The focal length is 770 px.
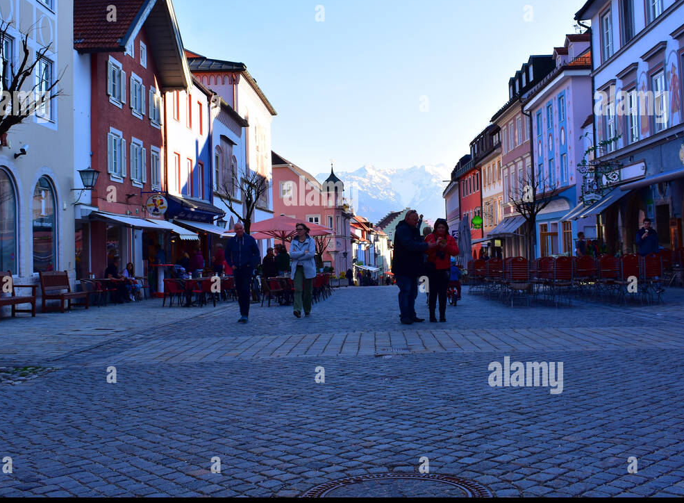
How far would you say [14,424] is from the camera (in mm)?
5717

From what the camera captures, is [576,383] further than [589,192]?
No

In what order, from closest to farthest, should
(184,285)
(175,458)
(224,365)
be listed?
1. (175,458)
2. (224,365)
3. (184,285)

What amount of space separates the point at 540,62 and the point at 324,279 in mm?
32424

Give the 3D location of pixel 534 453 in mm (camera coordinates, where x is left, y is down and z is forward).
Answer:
(-1106, 1160, 4516)

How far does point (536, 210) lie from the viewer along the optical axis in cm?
2784

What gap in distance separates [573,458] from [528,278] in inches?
531

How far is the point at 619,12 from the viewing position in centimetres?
3000

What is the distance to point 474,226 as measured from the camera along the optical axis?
58.9 meters

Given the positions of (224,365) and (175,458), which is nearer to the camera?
(175,458)

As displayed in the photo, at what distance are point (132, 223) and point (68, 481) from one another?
19.7 meters

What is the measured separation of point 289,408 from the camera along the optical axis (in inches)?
239

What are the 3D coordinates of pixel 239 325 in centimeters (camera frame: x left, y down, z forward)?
(187, 135, 1410)

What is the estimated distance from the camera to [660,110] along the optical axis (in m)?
25.8

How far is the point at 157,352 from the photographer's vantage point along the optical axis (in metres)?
10.2

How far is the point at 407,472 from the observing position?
13.7 feet

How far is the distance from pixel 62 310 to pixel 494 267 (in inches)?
430

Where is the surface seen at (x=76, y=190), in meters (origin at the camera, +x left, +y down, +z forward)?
(7.50, -1.72, 21.60)

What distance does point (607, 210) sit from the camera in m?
33.2

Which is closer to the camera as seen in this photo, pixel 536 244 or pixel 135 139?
pixel 135 139

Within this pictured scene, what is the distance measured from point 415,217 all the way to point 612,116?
2096 centimetres

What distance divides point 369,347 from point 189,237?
20697 mm
